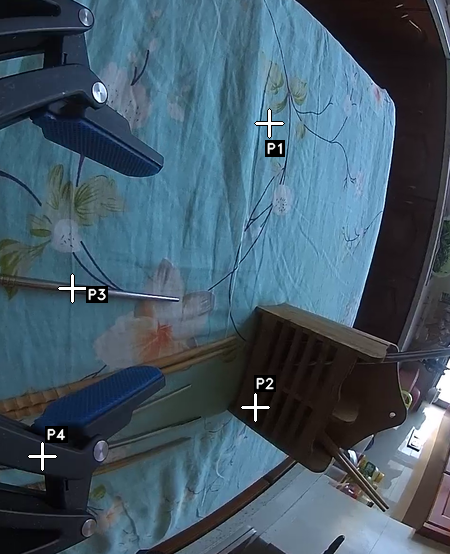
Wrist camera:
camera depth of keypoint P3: 0.16 m
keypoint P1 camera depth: 0.23 m
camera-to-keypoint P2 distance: 0.31 m
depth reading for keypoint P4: 0.05 m
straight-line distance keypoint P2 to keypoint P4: 0.29 m
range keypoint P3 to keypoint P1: 0.20 m
